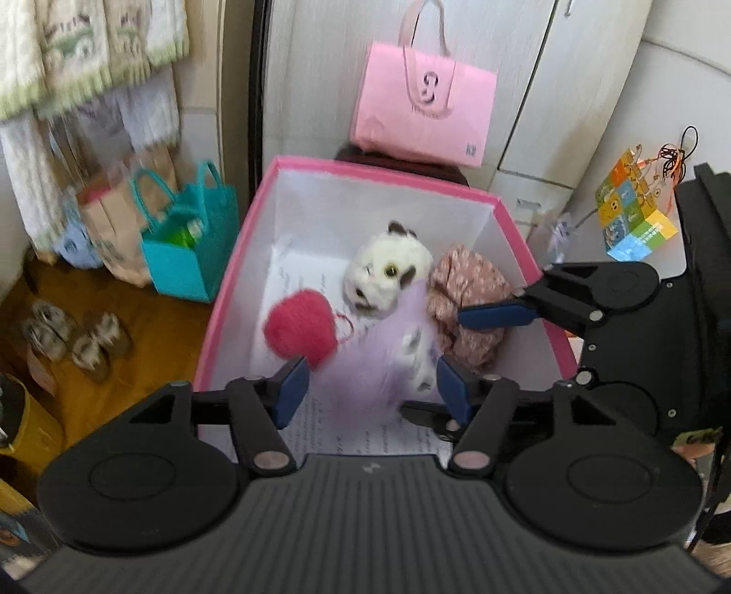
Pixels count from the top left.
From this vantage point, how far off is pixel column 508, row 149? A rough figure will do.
92 centimetres
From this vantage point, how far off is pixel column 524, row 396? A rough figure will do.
9 centimetres
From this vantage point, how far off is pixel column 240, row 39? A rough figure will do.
79 centimetres
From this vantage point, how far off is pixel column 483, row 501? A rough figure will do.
5 centimetres
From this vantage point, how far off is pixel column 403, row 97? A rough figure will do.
70 centimetres
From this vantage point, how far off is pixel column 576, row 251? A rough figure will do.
103 centimetres
